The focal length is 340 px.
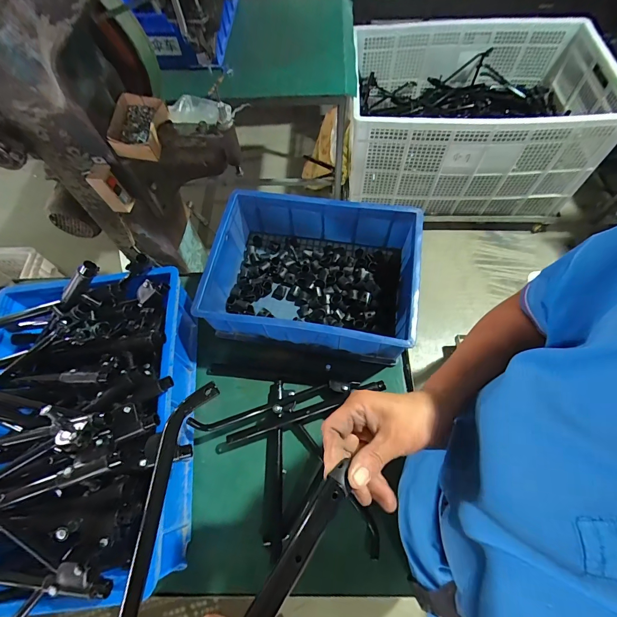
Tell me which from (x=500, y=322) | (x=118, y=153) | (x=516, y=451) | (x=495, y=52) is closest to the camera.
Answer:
(x=516, y=451)

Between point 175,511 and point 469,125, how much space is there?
1388 millimetres

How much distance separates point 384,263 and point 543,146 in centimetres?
95.9

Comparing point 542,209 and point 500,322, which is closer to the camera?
point 500,322

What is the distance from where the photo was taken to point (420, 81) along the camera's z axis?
64.15 inches

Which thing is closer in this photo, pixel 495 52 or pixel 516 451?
pixel 516 451

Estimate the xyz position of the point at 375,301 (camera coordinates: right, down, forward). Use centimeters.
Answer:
(14.3, -1.4, 71.7)

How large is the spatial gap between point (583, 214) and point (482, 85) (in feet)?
2.559

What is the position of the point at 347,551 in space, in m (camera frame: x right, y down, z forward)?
(0.066, 0.408, 0.564)

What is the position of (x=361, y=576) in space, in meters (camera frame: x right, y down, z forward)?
(0.086, 0.436, 0.546)

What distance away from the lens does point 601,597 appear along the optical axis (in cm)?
16.9

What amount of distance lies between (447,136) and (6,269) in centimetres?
164.6

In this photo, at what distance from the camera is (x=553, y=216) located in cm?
161.7

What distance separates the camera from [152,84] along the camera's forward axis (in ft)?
3.240

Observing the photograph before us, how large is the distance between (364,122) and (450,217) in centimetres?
68.9

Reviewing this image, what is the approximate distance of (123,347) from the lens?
1.816 feet

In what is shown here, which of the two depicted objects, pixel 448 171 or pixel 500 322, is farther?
pixel 448 171

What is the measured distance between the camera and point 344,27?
142.3cm

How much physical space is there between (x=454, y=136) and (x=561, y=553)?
1.347 meters

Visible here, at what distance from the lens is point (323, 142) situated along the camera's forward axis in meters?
1.721

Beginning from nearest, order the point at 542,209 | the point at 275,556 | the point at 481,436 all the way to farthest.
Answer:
the point at 481,436
the point at 275,556
the point at 542,209

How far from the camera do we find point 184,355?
2.312ft

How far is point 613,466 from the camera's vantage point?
19.6cm
